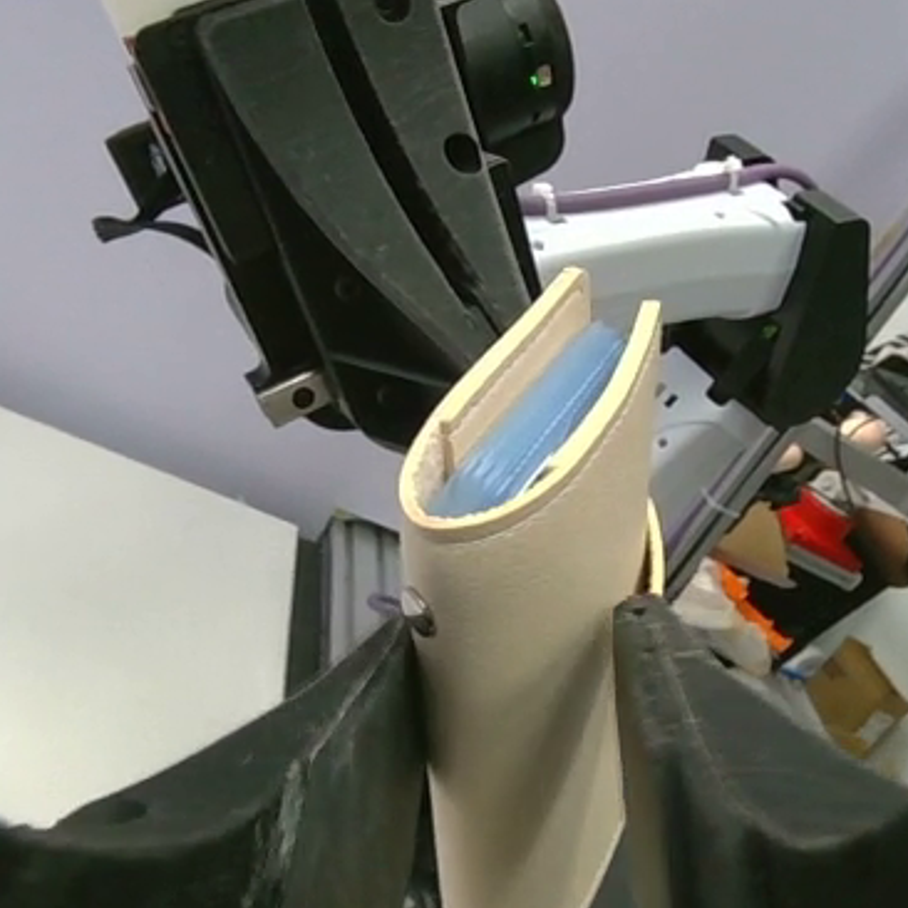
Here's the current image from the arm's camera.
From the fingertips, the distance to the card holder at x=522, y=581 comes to 3 cm.
